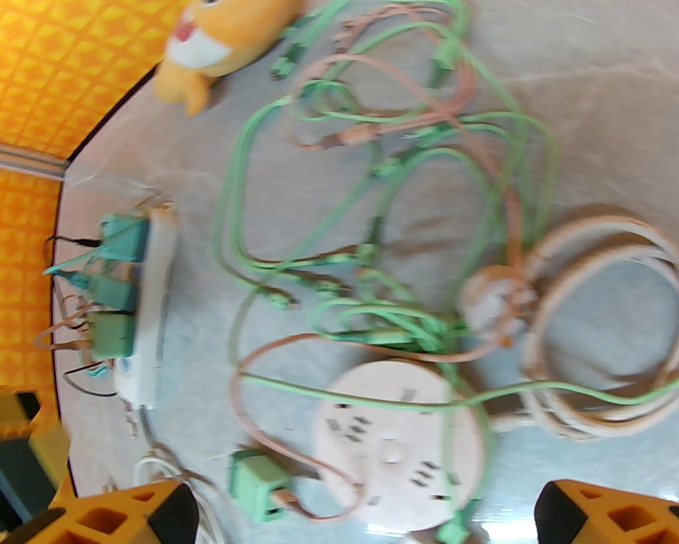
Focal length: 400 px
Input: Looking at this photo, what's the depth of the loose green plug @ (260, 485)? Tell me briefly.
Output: The camera is separated from the loose green plug @ (260, 485) by 237 millimeters.
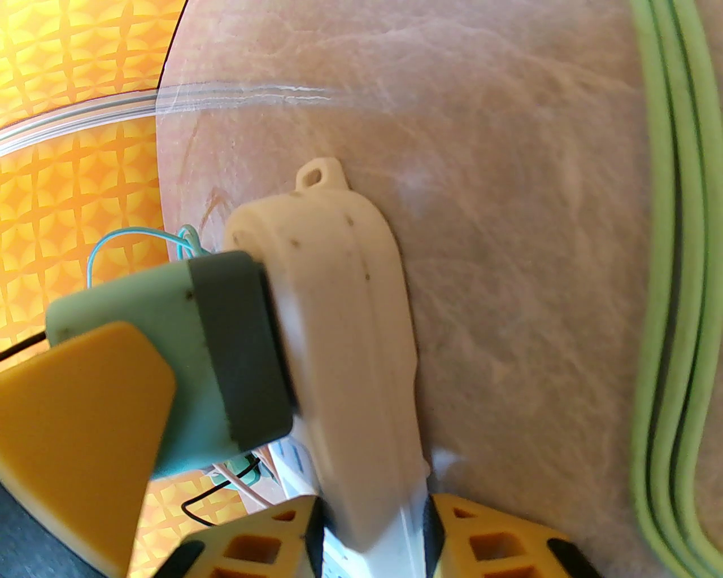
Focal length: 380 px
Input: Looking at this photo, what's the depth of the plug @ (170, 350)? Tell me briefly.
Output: The camera is separated from the plug @ (170, 350) by 61 millimeters.
